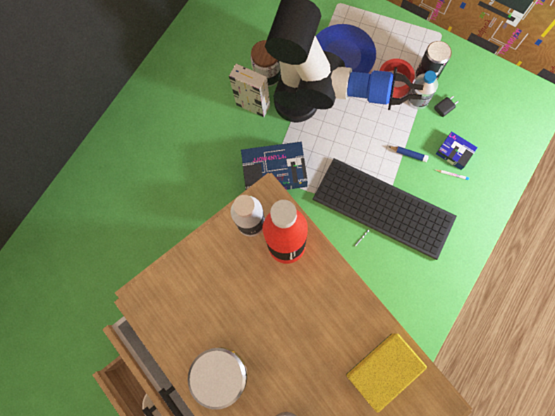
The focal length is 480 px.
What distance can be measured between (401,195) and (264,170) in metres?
0.369

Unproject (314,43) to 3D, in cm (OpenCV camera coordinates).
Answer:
(8.0, -35.9, 105.3)

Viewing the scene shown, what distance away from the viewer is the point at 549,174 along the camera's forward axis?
2032 millimetres

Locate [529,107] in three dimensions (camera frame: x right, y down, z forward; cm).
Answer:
(70.2, -28.0, 134.3)

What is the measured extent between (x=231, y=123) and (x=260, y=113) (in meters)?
0.087

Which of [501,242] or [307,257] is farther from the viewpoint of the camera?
[501,242]

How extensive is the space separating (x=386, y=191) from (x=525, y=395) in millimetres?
1138

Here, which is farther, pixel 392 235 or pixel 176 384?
pixel 392 235

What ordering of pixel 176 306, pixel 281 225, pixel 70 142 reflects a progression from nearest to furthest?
pixel 281 225 < pixel 176 306 < pixel 70 142

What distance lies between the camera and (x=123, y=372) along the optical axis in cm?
120.4

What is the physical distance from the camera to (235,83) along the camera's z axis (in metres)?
1.238

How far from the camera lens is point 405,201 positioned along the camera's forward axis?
1.276 metres

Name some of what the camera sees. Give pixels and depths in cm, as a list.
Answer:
- jar [265, 63]: 127.3 cm
- box [249, 89]: 123.2 cm
- can [217, 378]: 70.1 cm

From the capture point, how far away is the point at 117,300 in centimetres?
77.5

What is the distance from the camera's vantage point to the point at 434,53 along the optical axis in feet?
4.126

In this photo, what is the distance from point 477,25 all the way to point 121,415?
1437 mm

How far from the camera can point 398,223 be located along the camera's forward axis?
49.64 inches

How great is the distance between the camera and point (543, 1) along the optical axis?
1251mm
